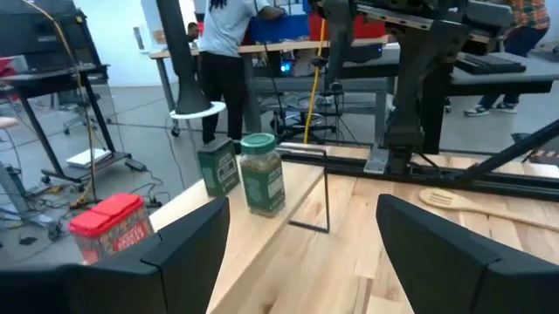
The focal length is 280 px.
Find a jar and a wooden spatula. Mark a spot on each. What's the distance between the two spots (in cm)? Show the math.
Jar: at (260, 160), depth ≈ 35.8 cm
Wooden spatula: at (441, 199), depth ≈ 61.5 cm
Offset across the image ≈ 38.6 cm
Depth offset = 61.5 − 35.8 = 25.7 cm
Distance = √(offset across the image² + depth offset²) = √(38.6² + 25.7²) = 46.4 cm
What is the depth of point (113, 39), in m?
4.995
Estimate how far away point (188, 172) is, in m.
2.529
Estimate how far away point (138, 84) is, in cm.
542.2
